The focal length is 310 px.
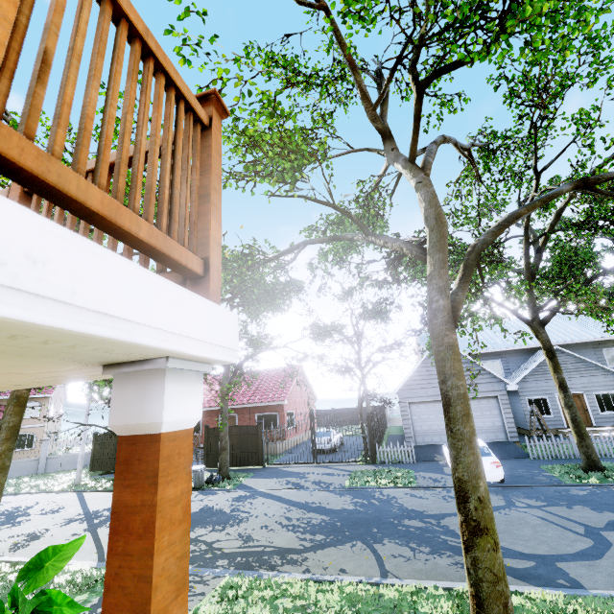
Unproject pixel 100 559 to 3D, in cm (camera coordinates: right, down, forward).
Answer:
(-568, 695, 844)

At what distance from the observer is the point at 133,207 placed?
3.04 ft

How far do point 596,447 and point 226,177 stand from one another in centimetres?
1980

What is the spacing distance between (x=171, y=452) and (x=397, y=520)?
35.5 feet

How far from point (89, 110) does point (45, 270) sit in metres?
0.53

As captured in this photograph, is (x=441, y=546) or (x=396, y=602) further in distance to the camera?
(x=441, y=546)

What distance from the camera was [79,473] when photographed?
705 inches

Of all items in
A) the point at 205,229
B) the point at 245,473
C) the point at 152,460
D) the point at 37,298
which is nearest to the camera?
the point at 37,298

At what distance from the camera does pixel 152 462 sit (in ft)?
3.03

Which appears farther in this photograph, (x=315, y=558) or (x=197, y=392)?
(x=315, y=558)

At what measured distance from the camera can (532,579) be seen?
6035 millimetres

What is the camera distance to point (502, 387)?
1783 cm

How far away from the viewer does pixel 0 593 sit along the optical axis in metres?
6.80

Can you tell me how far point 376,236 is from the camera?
24.7ft

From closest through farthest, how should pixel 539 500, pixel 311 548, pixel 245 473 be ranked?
1. pixel 311 548
2. pixel 539 500
3. pixel 245 473

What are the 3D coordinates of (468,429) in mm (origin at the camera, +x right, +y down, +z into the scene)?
(2635, 1994, 5004)

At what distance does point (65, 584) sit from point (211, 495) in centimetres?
717

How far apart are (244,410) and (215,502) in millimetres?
12892

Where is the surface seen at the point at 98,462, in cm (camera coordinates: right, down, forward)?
(-1471, 1099, 2164)

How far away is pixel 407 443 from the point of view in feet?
60.3

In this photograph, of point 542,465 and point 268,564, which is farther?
point 542,465

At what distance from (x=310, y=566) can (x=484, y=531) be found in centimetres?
453

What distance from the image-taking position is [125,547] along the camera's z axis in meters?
0.88
